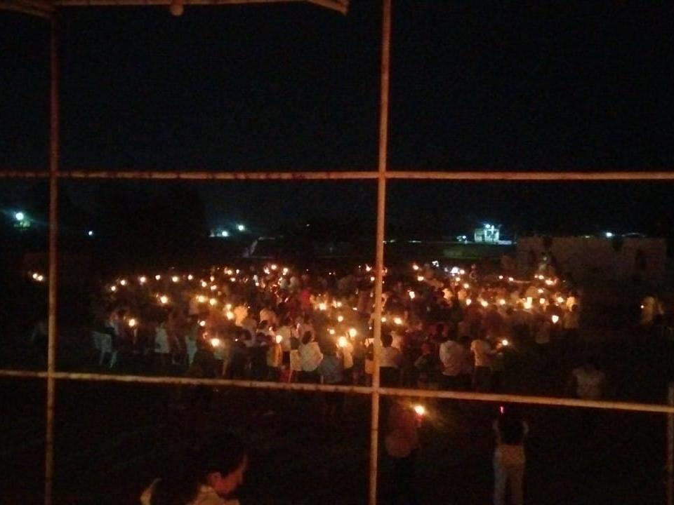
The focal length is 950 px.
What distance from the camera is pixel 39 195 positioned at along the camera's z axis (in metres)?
30.4

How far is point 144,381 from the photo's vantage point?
486 centimetres

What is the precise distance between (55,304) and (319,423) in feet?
30.7

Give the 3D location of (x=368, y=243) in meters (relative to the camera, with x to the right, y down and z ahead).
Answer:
(1.49, -0.42, 45.06)

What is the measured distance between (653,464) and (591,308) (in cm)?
2672

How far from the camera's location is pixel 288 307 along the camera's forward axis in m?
18.0

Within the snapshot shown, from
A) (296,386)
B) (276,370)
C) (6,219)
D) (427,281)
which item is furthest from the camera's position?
(6,219)

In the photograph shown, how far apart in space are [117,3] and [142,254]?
126 ft

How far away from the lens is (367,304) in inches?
768

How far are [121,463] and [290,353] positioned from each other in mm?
3423

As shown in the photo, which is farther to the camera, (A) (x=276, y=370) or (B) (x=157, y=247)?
(B) (x=157, y=247)

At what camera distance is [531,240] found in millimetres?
44394

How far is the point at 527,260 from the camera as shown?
4436 cm

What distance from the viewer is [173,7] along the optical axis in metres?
4.93

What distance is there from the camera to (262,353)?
1794 cm

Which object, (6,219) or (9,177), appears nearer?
(9,177)

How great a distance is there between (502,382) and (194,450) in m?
14.5

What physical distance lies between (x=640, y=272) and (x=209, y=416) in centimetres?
2945

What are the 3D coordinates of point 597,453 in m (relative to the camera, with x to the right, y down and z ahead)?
(3.50, 2.70, 12.72)

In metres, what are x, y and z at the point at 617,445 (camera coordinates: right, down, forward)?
(3.93, 2.71, 13.27)

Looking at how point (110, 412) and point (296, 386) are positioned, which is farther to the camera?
point (110, 412)

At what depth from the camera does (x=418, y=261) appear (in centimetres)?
4679

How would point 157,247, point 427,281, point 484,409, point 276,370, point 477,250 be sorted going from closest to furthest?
point 484,409, point 276,370, point 427,281, point 157,247, point 477,250
